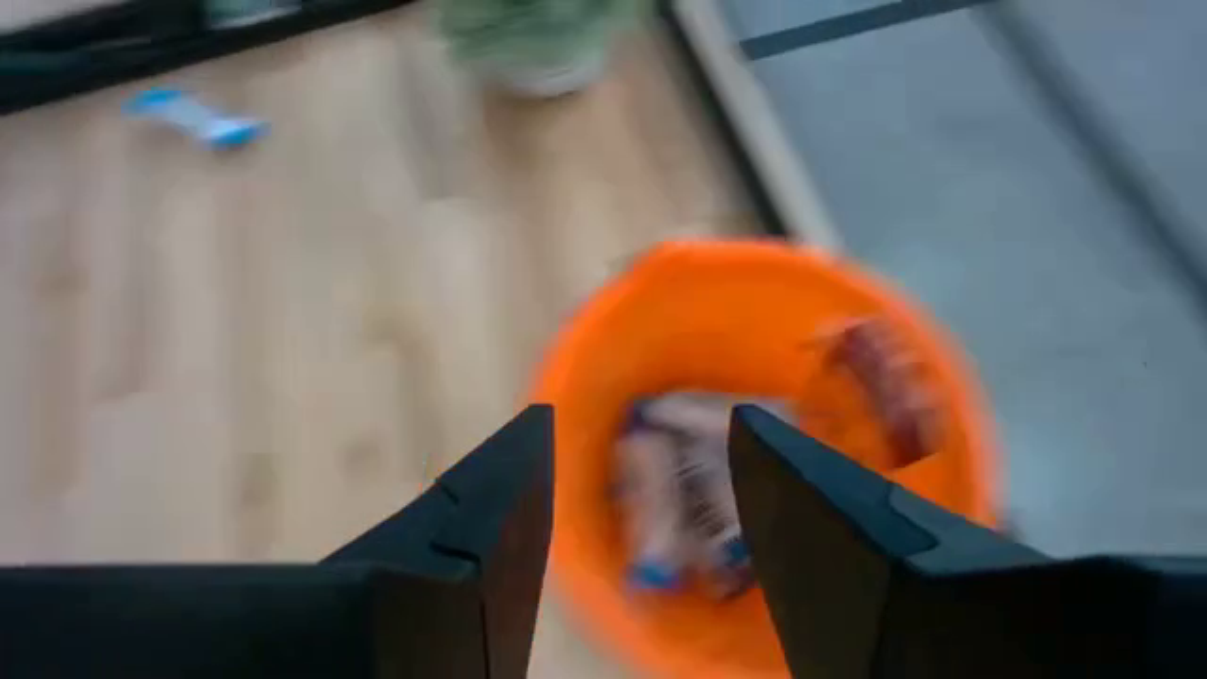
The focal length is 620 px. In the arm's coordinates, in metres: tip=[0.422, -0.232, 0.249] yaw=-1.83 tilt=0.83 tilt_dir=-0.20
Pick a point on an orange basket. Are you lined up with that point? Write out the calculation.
Orange basket: pixel (710, 319)
Going straight down, the gripper lands at: (651, 570)
Gap right in the image ≈ 0.031 m
Gap up in the image ≈ 0.103 m
Image right, in the arm's axes = (cos(yaw), sin(yaw)) = (cos(-1.83), sin(-1.83)) = (-0.256, -0.967)
Image up, in the arm's axes = (-sin(yaw), cos(yaw)) = (0.967, -0.256)
Move = gap right * image right + gap up * image up = 0.031 * (-0.256, -0.967) + 0.103 * (0.967, -0.256) = (0.092, -0.056) m
Goal = tip + move = (0.422, -0.232) + (0.092, -0.056) = (0.514, -0.288) m
Distance to move = sqrt(0.092^2 + (-0.056)^2) = 0.108 m
Lined up (within 0.02 m)? 0.108 >= 0.02, so no
